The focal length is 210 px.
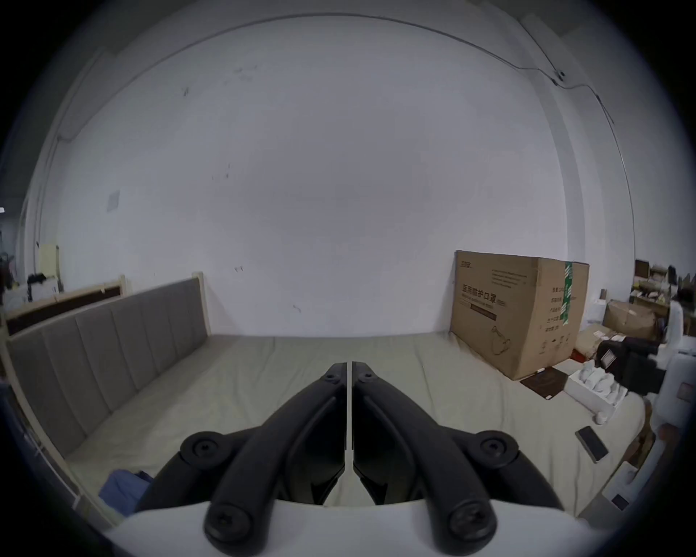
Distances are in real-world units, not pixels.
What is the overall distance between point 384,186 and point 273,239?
67.7 cm

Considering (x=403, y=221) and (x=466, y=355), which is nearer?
(x=466, y=355)

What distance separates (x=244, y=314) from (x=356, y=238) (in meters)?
0.78

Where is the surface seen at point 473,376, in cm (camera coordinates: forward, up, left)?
(68.9, -39.9, -51.4)

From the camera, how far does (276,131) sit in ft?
3.15

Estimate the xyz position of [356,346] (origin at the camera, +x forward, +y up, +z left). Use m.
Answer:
(1.029, -0.347, -0.042)

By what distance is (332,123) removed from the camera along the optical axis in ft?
3.22

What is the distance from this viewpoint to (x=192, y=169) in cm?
94.6

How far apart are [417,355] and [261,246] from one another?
38.73 inches

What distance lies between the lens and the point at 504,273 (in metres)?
0.74

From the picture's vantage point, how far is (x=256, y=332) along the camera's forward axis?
3.698 ft

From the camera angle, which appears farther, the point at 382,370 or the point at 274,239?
the point at 274,239

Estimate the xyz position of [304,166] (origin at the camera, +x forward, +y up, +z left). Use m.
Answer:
(1.011, 0.625, 0.243)

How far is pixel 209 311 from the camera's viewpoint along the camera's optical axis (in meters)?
1.09

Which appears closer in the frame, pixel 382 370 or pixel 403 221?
pixel 382 370

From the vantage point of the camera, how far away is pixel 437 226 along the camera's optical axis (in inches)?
43.91

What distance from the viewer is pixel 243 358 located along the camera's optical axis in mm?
847

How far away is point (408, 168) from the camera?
1.05 metres

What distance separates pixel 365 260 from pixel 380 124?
0.84 meters

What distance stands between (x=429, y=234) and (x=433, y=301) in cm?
40.1

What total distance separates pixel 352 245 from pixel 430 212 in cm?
49.8
